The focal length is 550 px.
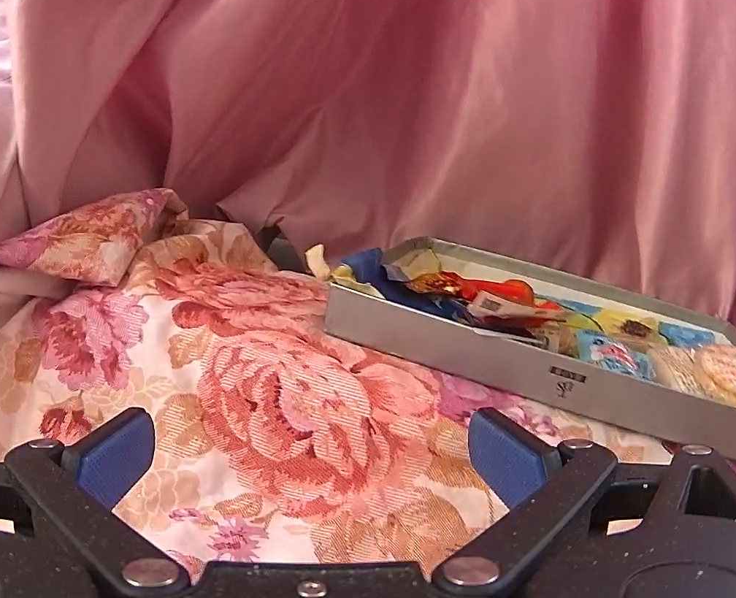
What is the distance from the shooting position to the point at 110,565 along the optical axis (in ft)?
0.193

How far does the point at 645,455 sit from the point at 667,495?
257 millimetres

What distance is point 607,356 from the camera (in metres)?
0.342

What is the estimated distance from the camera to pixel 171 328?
0.342 meters

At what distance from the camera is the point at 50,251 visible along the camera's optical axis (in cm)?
34.9

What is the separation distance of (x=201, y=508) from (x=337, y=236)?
355mm

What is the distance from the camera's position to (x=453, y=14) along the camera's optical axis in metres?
0.508

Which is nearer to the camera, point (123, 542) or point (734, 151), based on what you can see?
point (123, 542)

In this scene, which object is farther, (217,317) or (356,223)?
(356,223)

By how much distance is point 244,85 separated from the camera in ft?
1.497

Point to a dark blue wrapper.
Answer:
(380, 274)

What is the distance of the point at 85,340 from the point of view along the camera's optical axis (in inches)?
13.42

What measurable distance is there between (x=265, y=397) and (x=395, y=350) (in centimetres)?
8.9

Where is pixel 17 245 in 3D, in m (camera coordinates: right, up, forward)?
(-0.256, 0.038, 0.342)

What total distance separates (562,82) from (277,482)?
44.5 centimetres

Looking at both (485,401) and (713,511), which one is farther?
(485,401)

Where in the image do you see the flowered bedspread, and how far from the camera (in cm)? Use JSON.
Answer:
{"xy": [292, 401], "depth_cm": 32.1}

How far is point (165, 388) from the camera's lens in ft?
1.050

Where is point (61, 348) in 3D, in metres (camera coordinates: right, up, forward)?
(-0.210, -0.036, 0.334)
